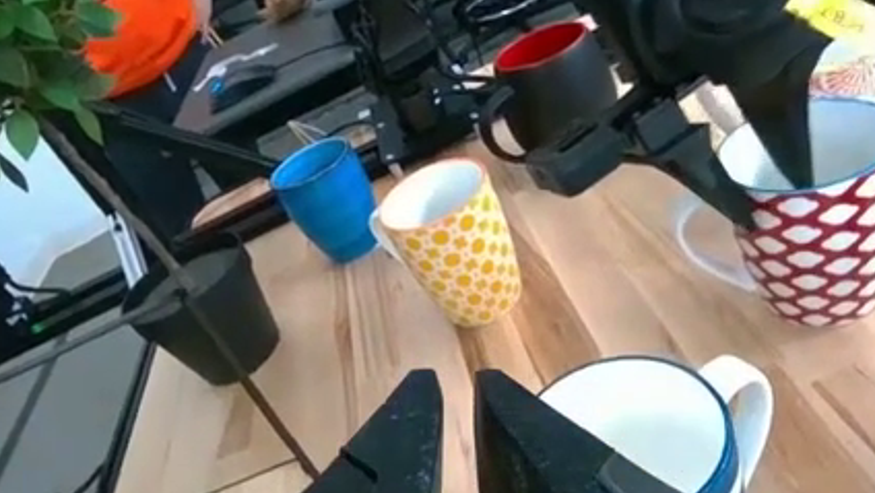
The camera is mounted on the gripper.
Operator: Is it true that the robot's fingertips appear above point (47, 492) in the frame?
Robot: Yes.
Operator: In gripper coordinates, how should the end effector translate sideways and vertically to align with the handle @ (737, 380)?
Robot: It's 12.7 centimetres right and 7.8 centimetres down in the gripper's frame.
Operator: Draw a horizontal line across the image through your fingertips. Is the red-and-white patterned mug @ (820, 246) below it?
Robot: No.
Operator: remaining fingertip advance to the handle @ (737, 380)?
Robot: The handle @ (737, 380) is 14.6 centimetres ahead.
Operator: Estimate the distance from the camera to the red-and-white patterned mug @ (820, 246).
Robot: That's 33.9 centimetres.
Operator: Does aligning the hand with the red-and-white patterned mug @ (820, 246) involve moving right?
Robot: Yes
